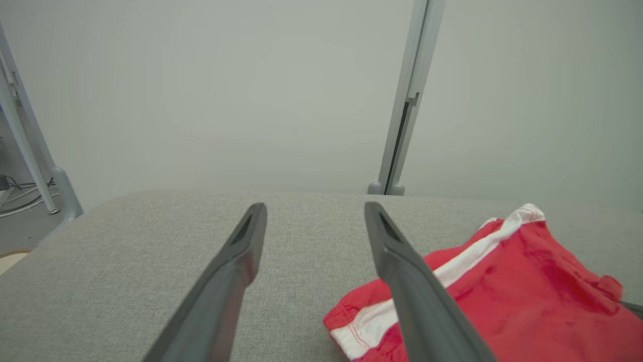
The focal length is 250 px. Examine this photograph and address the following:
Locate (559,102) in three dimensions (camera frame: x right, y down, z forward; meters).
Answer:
(0.663, -0.251, 0.666)

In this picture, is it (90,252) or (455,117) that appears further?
(455,117)

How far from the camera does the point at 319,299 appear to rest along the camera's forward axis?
0.737ft

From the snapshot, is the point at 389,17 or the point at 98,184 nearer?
the point at 389,17

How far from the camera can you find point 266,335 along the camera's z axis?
0.635 feet

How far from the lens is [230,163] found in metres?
0.729

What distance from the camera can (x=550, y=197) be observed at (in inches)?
32.45

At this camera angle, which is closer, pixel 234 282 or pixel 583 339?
pixel 234 282

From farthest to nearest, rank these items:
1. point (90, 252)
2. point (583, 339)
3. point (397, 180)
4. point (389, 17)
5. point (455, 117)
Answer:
point (397, 180) > point (455, 117) > point (389, 17) > point (90, 252) > point (583, 339)

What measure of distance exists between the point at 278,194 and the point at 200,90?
41.8 centimetres

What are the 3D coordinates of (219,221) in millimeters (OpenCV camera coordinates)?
(-140, 40, 326)

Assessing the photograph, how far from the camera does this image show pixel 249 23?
561mm

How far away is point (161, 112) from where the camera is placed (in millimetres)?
649

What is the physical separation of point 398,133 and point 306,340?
636mm

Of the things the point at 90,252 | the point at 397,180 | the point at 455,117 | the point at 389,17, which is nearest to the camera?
the point at 90,252

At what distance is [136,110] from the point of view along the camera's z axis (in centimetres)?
64.2

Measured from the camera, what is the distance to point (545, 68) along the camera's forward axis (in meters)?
0.622

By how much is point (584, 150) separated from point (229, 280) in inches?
43.01

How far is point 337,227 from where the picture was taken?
1.081ft

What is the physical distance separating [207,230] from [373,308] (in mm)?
228

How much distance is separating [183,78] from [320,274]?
626mm

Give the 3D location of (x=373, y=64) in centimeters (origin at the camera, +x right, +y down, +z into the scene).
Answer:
(12.5, -31.9, 61.6)

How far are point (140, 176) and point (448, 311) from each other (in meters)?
0.905
